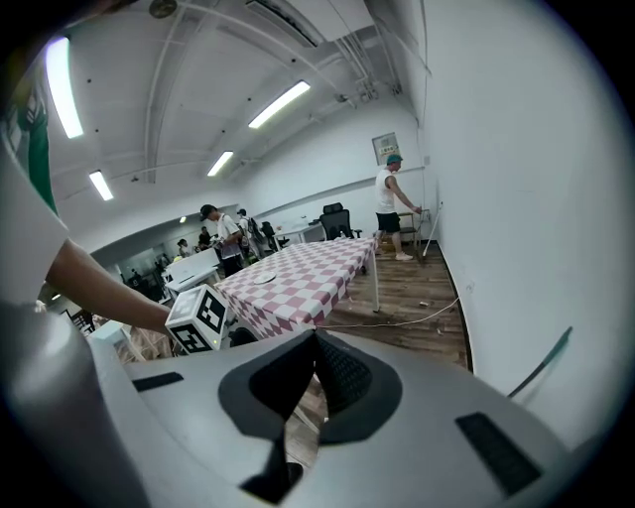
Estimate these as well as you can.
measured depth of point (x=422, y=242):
2.61 m
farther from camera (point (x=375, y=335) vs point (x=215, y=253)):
point (x=215, y=253)
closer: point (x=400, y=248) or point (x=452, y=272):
point (x=452, y=272)
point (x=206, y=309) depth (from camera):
0.18 m
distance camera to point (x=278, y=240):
3.87 m
